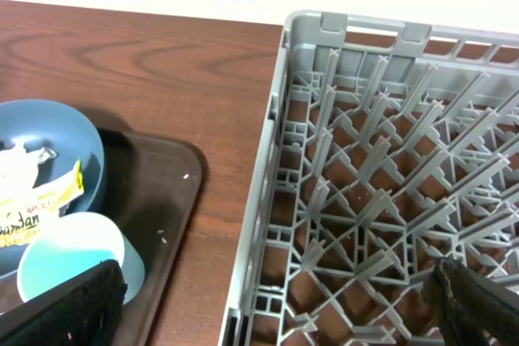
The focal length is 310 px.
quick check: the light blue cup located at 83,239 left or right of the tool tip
Going by the photo, left.
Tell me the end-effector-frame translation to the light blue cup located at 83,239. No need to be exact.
You'd move 6 in left, 4 in down and 6 in forward.
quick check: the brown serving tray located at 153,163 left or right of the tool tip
Going by the photo, left.
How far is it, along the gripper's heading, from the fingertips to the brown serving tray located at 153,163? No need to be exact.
About 11 in, forward only.
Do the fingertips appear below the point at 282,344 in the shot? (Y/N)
N.
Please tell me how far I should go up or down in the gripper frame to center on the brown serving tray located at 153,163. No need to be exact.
Move the gripper 3 in down.
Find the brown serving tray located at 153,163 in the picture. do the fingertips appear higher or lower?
The fingertips are lower in the picture.
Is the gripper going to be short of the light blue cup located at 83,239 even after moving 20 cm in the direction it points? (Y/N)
N
